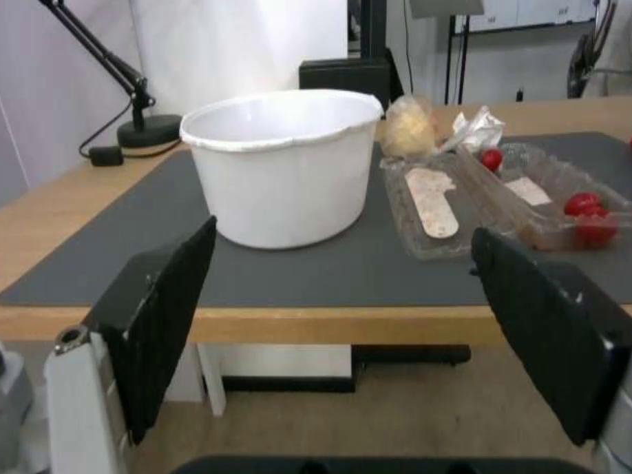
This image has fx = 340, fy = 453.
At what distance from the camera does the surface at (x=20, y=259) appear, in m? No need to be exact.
The surface at (x=20, y=259) sits about 0.36 meters away.
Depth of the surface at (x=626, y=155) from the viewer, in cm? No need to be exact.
Close to 50 centimeters.
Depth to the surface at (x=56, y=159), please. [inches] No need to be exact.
Maybe 37 inches.
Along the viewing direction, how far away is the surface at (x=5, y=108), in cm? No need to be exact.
It's roughly 91 centimeters from the lens.
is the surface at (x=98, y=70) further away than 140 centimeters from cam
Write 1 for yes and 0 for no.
0
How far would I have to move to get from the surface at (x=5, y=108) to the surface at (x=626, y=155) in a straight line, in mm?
Straight line: 1388 millimeters.
